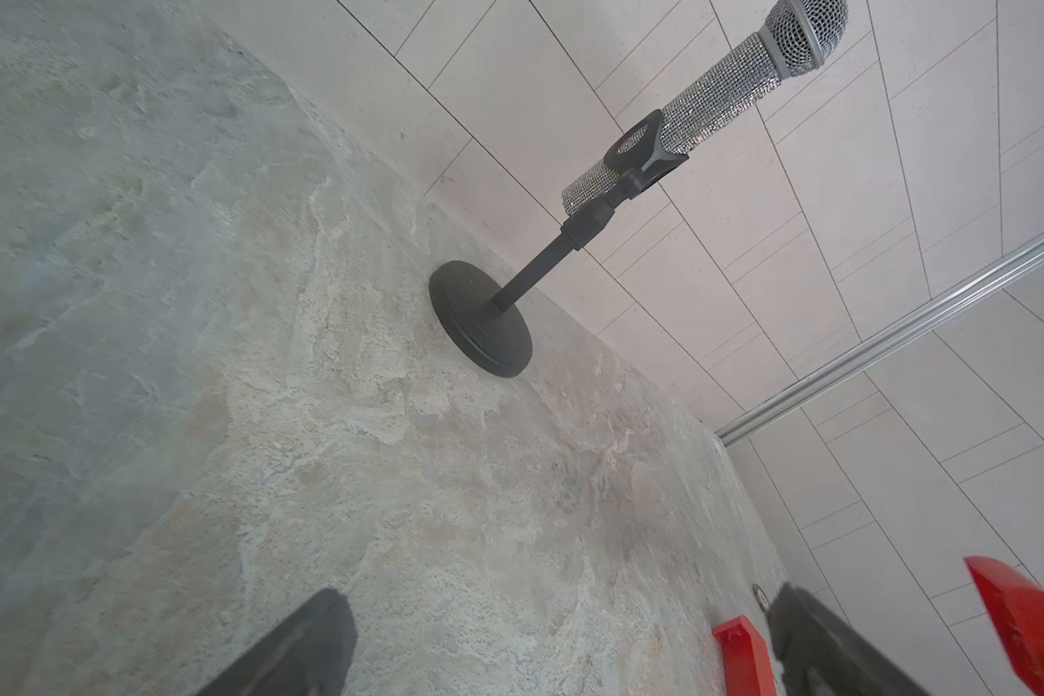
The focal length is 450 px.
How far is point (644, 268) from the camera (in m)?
0.61
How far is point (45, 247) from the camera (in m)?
0.17
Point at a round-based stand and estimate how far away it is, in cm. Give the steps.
Location: (491, 336)
Opposite edges: (440, 266), (520, 371)
Apparent size = √((520 - 440)² + (371 - 266)²) = 132 px
Real size ≈ 10.3 cm
Depth = focal length × real size / apparent size = 450 × 10.3 / 132 = 35.1 cm
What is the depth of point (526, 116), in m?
0.45
